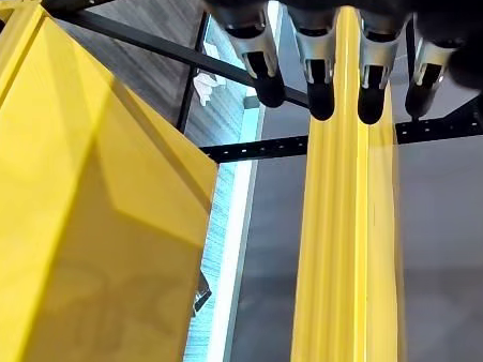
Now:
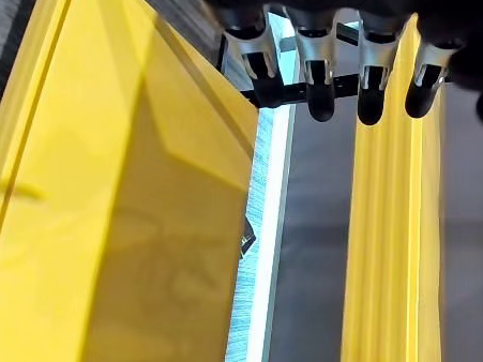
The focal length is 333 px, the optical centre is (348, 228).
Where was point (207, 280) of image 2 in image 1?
[152, 344]
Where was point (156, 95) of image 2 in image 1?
[108, 153]
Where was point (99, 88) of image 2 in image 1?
[44, 147]
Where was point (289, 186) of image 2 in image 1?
[249, 238]
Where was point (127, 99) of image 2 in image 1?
[75, 157]
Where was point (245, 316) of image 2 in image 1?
out of view
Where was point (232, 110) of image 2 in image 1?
[190, 166]
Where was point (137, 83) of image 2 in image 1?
[87, 142]
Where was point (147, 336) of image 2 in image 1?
out of view
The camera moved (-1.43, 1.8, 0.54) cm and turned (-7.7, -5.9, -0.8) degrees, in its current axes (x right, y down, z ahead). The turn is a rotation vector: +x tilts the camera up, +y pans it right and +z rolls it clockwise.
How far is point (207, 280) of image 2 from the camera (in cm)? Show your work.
Match in image 1: (152, 344)
Lens distortion: small
With the camera's turn undone = (152, 344) rotated by (7.7, 5.9, 0.8) degrees = (200, 289)
Parallax in y = 289 - 280 = 9 px, too small to triangulate
Depth by eye ~ 67.5 cm
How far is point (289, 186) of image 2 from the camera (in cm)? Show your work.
Match in image 1: (249, 238)
Lens distortion: small
With the camera's turn undone = (249, 238) rotated by (7.7, 5.9, 0.8) degrees = (285, 192)
Parallax in y = 192 - 186 = 6 px, too small to triangulate
Depth by eye ~ 115.8 cm
